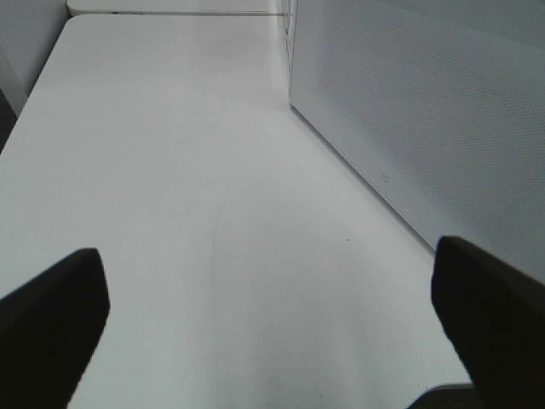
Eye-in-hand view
The depth at the white table at (214,170) is 19 inches.
The distance from the camera to the point at (99,60) is 25 inches.
In the depth comparison of the point at (406,255) and the point at (531,208), the closer one is the point at (531,208).
The picture puts the point at (143,352) at a depth of 14 inches.
In this photo, of the point at (536,47) and the point at (146,160), the more distant one is the point at (146,160).
From the look of it, the point at (95,155) is 20 inches from the camera.
The actual distance between the white table at (214,170) and the point at (99,60) is close to 11 inches.
The distance of the point at (143,352) from the point at (536,47) is about 14 inches.
